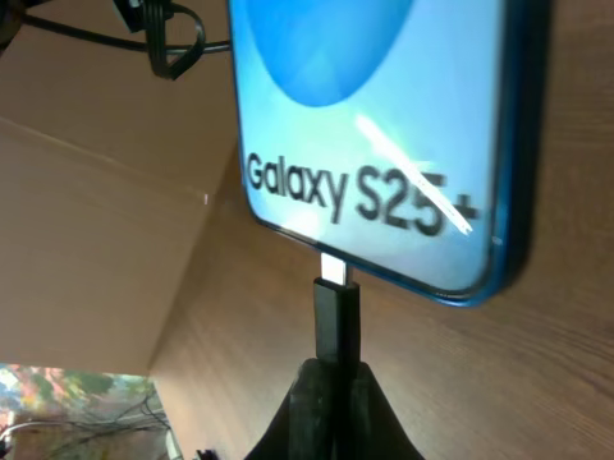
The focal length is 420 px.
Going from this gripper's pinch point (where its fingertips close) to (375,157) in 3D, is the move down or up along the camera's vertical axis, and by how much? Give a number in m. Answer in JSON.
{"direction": "up", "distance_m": 0.046}

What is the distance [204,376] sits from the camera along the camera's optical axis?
0.685 meters

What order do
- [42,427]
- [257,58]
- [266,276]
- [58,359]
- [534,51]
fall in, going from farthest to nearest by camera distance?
[42,427] → [58,359] → [266,276] → [257,58] → [534,51]

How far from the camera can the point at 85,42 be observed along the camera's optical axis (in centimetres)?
72.6

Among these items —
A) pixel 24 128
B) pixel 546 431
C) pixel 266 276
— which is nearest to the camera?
pixel 546 431

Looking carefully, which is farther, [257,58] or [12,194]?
[12,194]

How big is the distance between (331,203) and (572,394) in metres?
0.273

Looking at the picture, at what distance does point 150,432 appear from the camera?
91.17 inches

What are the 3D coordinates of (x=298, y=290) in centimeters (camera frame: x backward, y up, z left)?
(-54.4, -7.9, 1.0)

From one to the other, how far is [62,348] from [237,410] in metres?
0.454

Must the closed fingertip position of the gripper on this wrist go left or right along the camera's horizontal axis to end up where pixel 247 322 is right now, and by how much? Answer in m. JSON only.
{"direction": "left", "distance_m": 0.095}

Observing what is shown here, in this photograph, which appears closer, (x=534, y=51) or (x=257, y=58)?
(x=534, y=51)

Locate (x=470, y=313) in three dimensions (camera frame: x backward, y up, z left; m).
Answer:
(-0.335, -0.070, -0.136)

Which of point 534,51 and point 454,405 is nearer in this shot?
point 534,51

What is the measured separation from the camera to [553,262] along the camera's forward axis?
29.2cm

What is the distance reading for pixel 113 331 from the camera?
867 mm

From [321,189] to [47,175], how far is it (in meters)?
0.814

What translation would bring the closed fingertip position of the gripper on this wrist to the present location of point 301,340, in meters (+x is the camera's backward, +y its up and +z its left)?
(-0.413, -0.100, 0.014)

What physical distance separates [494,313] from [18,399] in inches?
100.03

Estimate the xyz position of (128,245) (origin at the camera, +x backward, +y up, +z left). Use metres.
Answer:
(-0.840, -0.031, 0.344)

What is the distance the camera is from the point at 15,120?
2.349ft

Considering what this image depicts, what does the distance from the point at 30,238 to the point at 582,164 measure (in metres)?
0.838

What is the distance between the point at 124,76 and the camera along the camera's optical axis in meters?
0.763

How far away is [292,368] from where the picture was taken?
507 millimetres

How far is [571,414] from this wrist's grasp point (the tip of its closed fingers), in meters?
0.244

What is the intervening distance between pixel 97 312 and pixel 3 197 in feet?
0.858

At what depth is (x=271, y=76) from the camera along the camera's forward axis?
0.086 metres
